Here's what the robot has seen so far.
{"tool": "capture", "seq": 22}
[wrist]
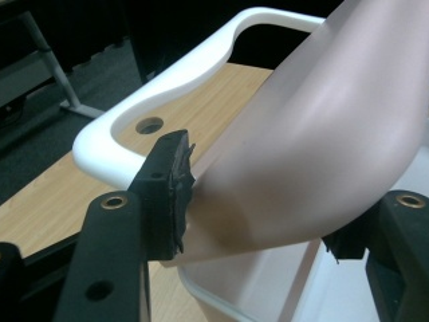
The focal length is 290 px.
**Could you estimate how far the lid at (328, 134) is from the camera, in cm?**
I'd estimate 6.5 cm.

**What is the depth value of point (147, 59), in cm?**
Around 153.5 cm.

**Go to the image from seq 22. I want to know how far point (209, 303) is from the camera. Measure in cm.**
Maybe 16.5 cm.

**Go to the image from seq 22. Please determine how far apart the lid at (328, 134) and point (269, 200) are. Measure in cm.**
About 2.2 cm apart.

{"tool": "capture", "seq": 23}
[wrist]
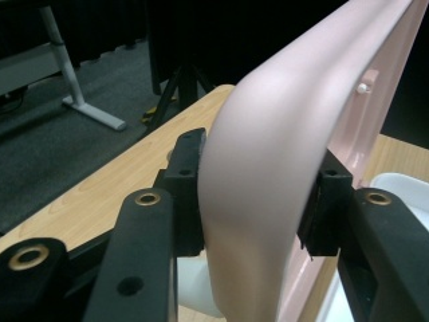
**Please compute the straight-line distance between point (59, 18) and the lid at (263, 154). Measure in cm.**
About 233.2 cm.

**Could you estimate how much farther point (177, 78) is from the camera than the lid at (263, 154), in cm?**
143.7 cm farther.

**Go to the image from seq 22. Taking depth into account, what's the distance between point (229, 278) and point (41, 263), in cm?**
I get 14.7 cm.

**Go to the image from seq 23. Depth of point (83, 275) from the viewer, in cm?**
The depth is 6.8 cm.

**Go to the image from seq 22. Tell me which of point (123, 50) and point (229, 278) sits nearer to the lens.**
Should be point (229, 278).

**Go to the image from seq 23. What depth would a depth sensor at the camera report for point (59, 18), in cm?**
194.0 cm or so.

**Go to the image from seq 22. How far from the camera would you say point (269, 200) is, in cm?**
Close to 7.4 cm.

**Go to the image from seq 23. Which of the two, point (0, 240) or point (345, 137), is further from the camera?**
Point (0, 240) is deeper.

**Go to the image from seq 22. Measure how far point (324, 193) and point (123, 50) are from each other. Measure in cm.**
It comes to 265.4 cm.

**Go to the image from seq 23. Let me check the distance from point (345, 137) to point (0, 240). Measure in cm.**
40.8 cm

